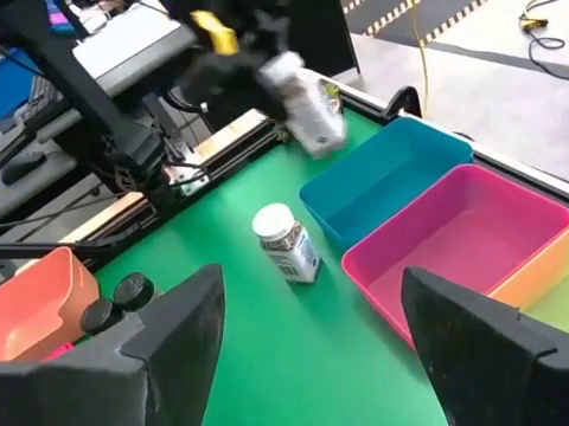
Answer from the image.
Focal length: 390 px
How far is the point at (349, 310) from me, looking through this camera? Report lengths in inches. Answer in JSON.
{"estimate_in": 17.2}
The blue tray @ (387, 185) is how far from the camera? Report lengths in inches. Answer in JSON.
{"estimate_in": 21.1}
Depth estimate for the point at (168, 176), please. Report lengths in inches. Answer in JSON.
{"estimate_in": 27.0}
Depth reading at the point at (221, 218)? Report lengths in inches. Answer in JSON.
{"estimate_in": 25.4}
